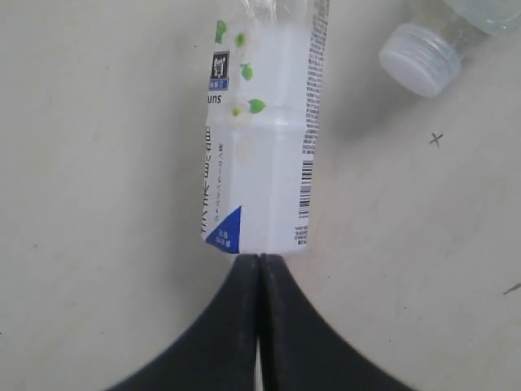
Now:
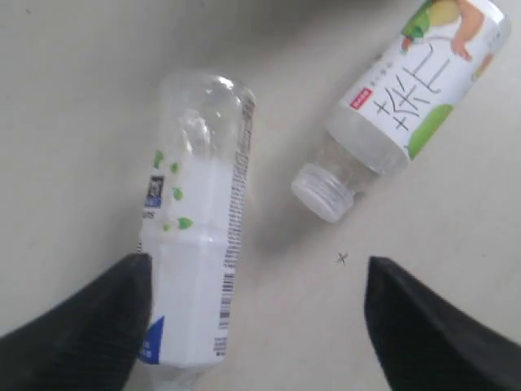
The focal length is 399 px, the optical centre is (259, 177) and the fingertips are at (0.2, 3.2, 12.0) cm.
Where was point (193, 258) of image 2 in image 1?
[268, 145]
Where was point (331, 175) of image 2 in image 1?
[435, 35]
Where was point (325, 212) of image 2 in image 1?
[424, 83]
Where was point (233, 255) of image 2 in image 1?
[311, 140]
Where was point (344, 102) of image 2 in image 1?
out of view
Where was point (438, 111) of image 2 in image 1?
out of view
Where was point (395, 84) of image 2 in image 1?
out of view
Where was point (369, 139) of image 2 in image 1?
out of view
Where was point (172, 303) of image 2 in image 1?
[249, 192]
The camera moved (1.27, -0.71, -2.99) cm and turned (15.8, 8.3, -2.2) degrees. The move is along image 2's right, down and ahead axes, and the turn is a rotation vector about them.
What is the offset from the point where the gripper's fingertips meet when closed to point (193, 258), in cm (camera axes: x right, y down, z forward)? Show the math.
In image 1: (268, 145)
Lens distortion: small
With the camera's turn undone = (268, 145) rotated by (-15.8, -8.3, 2.2) degrees = (208, 256)
Shift in x = 208 − 193 = 15 px
Pixels from centre = 208 − 259 = -51 px
Depth = (focal length × move right − pixels from centre × move ahead) ÷ shift = (399 × 1.27 − (-51) × (-2.99)) ÷ 15 = (506.73 − 152.49) ÷ 15 = 354.24 ÷ 15 = 23.6 cm
Right of the camera = (x − centre x) × depth ÷ focal length = (193 − 259) × 23.6 ÷ 399 = -3.9 cm
Down from the camera = (y − centre y) × depth ÷ focal length = (258 − 177) × 23.6 ÷ 399 = 4.8 cm
From the fingertips = (right, down, depth) − fingertips = (-3.9, 4.8, 23.6) − (0.2, 3.2, 12.0) = (-4.1, 1.6, 11.6) cm
Between the fingers? no
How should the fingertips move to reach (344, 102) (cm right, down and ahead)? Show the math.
In image 1: out of view, so can't triangulate
Depth by eye ≈ 26.3 cm
Right of the camera = (x − centre x) × depth ÷ focal length = (344 − 259) × 26.3 ÷ 399 = 5.6 cm
Down from the camera = (y − centre y) × depth ÷ focal length = (102 − 177) × 26.3 ÷ 399 = -4.9 cm
From the fingertips = (right, down, depth) − fingertips = (5.6, -4.9, 26.3) − (0.2, 3.2, 12.0) = (5.4, -8.1, 14.3) cm
Between the fingers? no
